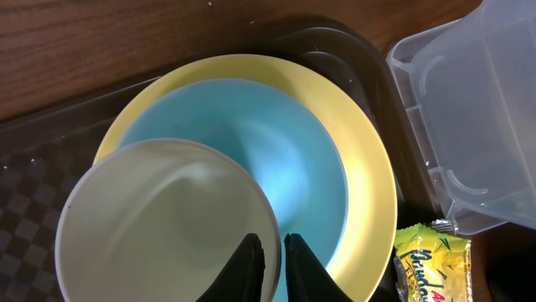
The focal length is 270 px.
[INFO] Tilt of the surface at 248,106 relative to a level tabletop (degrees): 49
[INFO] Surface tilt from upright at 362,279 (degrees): 63
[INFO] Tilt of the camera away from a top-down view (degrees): 4
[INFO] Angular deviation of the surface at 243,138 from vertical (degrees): 65
